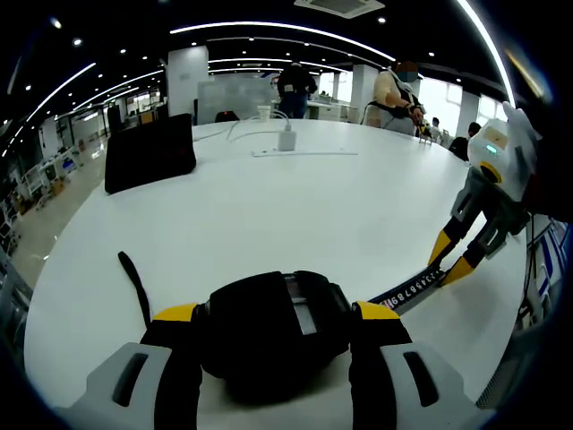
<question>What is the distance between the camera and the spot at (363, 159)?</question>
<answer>48.7 centimeters</answer>
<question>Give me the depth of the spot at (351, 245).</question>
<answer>22.0 centimeters</answer>
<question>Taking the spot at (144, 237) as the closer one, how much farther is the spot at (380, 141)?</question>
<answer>54.9 centimeters</answer>
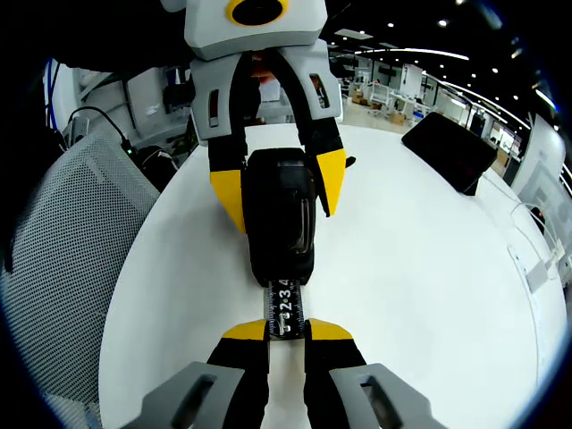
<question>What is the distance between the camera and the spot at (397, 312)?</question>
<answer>12.4 centimeters</answer>
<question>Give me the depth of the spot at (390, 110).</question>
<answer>300.7 centimeters</answer>
